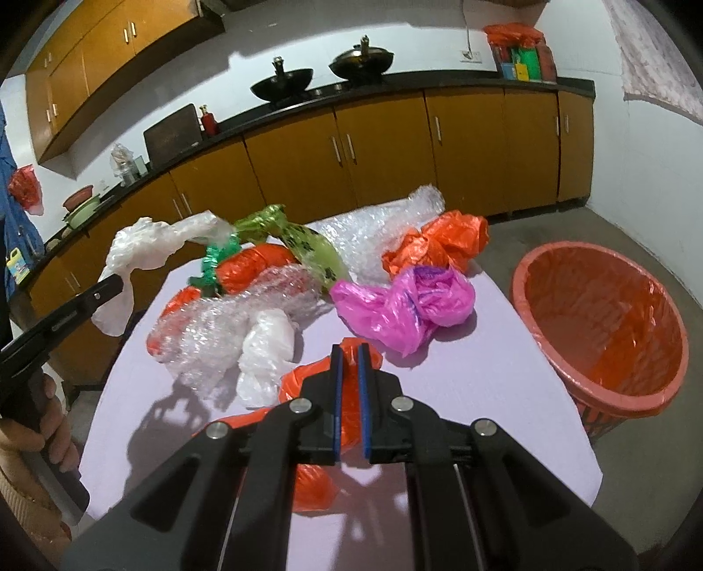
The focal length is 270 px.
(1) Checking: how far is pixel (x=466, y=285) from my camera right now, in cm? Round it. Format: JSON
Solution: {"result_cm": 23}
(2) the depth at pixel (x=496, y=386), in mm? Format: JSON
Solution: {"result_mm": 185}
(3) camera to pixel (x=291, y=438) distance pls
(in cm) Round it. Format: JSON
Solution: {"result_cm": 6}
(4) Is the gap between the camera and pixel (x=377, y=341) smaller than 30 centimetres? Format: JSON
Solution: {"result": true}
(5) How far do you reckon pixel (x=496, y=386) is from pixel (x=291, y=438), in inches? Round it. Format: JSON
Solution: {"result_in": 7}
